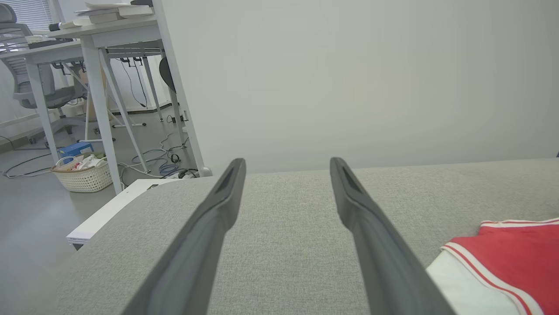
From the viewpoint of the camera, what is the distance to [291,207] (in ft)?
1.142

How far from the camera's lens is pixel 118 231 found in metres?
0.354

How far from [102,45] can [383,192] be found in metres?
1.091

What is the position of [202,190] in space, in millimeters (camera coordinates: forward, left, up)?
(432, 156, -81)

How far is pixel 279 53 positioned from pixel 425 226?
509mm

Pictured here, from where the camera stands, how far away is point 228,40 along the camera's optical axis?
1.888 ft

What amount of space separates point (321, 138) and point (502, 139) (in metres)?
0.526

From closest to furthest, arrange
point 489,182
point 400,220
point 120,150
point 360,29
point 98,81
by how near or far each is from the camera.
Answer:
point 400,220 < point 489,182 < point 360,29 < point 98,81 < point 120,150

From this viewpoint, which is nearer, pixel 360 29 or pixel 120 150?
pixel 360 29

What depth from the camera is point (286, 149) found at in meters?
0.703

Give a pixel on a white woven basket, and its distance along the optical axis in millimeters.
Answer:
(82, 177), 1117 millimeters

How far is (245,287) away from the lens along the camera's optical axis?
0.772ft

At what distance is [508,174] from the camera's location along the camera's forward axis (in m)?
0.390

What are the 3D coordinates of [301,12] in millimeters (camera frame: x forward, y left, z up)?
(523, -57, 345)

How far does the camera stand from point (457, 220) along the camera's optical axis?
11.41 inches

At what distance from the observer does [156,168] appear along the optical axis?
1.373 metres

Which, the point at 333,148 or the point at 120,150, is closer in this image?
the point at 333,148

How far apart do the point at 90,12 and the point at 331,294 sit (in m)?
1.012
